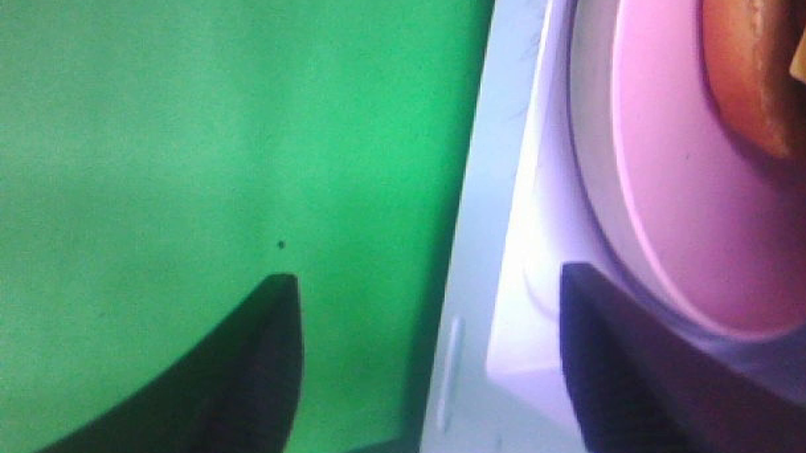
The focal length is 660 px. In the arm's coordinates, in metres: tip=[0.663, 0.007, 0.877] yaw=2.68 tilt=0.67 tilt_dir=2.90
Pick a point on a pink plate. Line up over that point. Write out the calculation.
Pink plate: at (736, 231)
Where the gripper would land: (204, 180)
Offset right in the image ≈ 0.190 m
Offset up in the image ≈ -0.037 m
Image right, in the arm's axes = (cos(yaw), sin(yaw)) = (cos(2.68), sin(2.68)) = (-0.895, 0.445)
Image up, in the arm's axes = (-sin(yaw), cos(yaw)) = (-0.445, -0.895)
Move = offset right × image right + offset up × image up = 0.190 × (-0.895, 0.445) + (-0.037) × (-0.445, -0.895) = (-0.154, 0.118) m
Target = tip + move = (0.663, 0.007) + (-0.154, 0.118) = (0.509, 0.125) m
Distance to move = √((-0.154)² + 0.118²) = 0.194 m
Already lined up (within 0.02 m)? 0.194 ≥ 0.02, so no
